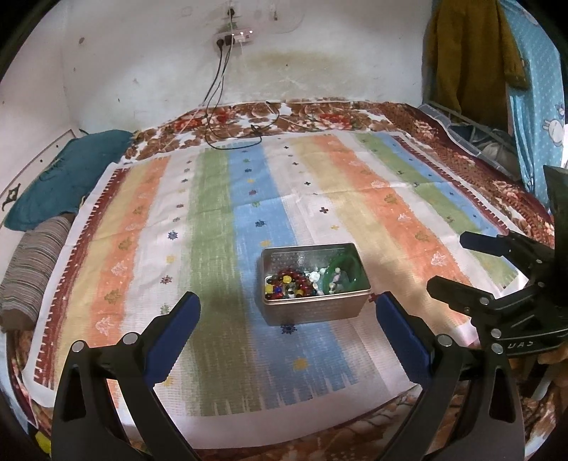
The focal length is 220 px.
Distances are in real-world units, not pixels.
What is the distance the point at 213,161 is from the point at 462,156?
113.4 centimetres

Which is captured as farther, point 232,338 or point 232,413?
point 232,338

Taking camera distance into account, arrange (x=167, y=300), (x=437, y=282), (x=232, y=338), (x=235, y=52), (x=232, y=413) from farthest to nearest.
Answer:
1. (x=235, y=52)
2. (x=167, y=300)
3. (x=232, y=338)
4. (x=232, y=413)
5. (x=437, y=282)

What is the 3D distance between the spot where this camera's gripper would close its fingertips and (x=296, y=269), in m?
0.226

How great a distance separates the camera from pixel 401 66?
893 millimetres

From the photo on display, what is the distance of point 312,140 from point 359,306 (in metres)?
0.672

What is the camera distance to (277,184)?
55.5 centimetres

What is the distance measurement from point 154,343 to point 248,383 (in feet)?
0.706

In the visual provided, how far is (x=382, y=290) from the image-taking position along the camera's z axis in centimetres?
32.8

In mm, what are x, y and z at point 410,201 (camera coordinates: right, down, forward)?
(330, -86, 515)

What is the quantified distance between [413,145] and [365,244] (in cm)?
75.1

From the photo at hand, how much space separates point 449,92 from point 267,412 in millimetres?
1530

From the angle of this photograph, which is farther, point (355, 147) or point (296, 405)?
point (355, 147)

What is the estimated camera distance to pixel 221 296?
0.323 m

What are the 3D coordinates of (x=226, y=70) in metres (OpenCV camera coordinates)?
(-0.294, -0.784, 0.794)

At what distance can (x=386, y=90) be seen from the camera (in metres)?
1.007

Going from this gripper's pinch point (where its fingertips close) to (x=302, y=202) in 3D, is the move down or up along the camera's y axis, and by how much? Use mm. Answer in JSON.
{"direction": "up", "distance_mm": 107}

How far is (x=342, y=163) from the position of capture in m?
0.646

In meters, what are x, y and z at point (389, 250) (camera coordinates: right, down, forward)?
(0.198, 0.031, 0.394)

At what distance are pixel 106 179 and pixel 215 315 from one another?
2.421 feet

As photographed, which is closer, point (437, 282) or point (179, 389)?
point (437, 282)

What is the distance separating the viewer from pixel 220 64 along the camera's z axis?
764 mm

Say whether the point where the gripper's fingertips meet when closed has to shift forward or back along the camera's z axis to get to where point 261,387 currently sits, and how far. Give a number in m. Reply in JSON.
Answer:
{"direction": "forward", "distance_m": 0.091}

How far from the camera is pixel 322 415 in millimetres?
190

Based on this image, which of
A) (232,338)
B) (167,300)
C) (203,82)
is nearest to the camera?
(232,338)

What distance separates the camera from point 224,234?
0.428 metres

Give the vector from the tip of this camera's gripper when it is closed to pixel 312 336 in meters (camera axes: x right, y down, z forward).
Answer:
(0.035, 0.108, 0.150)
